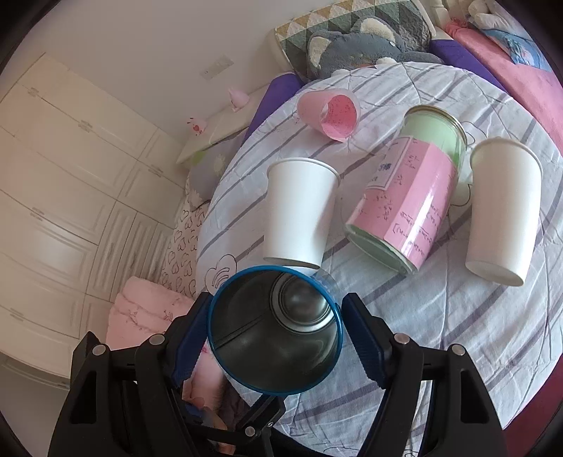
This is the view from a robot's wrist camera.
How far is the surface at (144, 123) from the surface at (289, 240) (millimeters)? 2042mm
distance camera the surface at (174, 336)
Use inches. Roughly 2.8in from the viewpoint.
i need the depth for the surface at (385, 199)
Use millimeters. 122mm or so.
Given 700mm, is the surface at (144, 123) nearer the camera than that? no
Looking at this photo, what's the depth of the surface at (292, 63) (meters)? Looks like 0.728m.
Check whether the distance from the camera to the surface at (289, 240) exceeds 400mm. no
